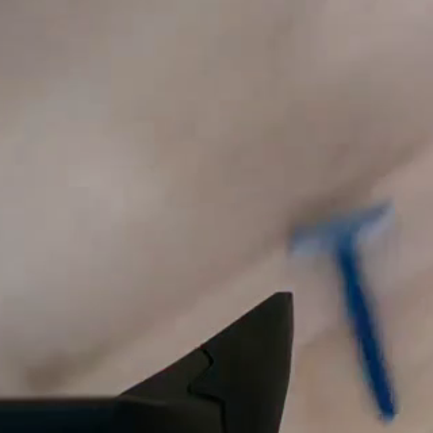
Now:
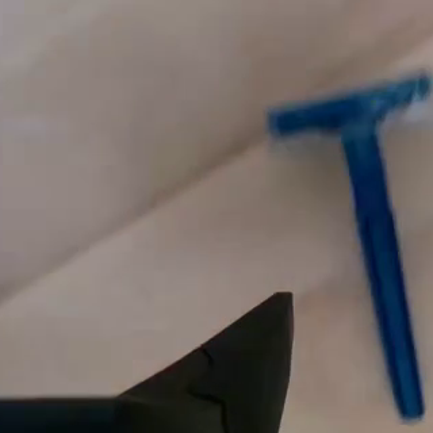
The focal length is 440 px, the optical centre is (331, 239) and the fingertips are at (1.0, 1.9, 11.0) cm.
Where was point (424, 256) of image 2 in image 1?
[387, 314]
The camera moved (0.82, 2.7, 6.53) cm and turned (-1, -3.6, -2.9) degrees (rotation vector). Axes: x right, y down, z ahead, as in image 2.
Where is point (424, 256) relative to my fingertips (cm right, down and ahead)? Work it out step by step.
Match in image 1: (387, 314)
Lens distortion: small
Corrected for the turn = (387, 314) rotated by (1, 3.6, 2.9) degrees = (411, 310)
Parallax in y = 310 - 256 = 54 px
Pixels from centre = 310 - 239 = 71 px
Depth = (focal length · move down - pixels from centre · move ahead) / parallax = (440 · 2.7 - 71 · 6.53) / 54 = (1188 - 463.63) / 54 = 724.37 / 54 = 13.4 cm
Right of the camera = (x - centre x) · depth / focal length = (424 - 331) · 13.4 / 440 = 2.8 cm
Down from the camera = (y - centre y) · depth / focal length = (256 - 239) · 13.4 / 440 = 0.5 cm
From the fingertips = (right, down, depth) - fingertips = (2.8, 0.5, 13.4) - (1.0, 1.9, 11.0) = (1.8, -1.4, 2.4) cm
Between the fingers? no
